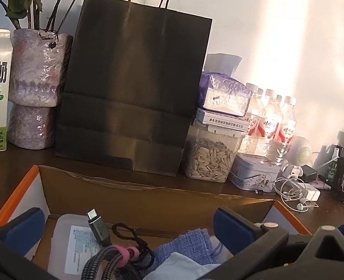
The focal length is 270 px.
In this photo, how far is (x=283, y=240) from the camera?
88 millimetres

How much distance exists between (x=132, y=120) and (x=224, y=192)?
24.2cm

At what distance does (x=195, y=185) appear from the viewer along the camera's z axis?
21.33 inches

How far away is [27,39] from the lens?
413mm

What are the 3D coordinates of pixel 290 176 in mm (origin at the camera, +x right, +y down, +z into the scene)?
(345, 100, 705)

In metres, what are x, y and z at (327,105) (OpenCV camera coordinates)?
(0.498, -0.109, 0.729)

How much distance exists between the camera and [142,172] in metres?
0.530

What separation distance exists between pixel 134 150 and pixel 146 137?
34mm

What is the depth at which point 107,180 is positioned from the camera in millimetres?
304

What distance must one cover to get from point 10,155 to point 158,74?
0.329 m

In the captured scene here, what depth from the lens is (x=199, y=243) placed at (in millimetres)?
215

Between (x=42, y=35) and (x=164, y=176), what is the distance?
1.207ft

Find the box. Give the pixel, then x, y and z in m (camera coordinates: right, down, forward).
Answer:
(160, 192), at (-0.013, 0.063, 0.317)

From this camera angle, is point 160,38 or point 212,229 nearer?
point 212,229

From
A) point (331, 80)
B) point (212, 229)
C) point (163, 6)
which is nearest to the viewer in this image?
point (212, 229)

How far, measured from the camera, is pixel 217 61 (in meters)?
0.565

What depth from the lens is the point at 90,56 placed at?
46.8 centimetres

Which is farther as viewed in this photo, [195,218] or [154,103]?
[154,103]
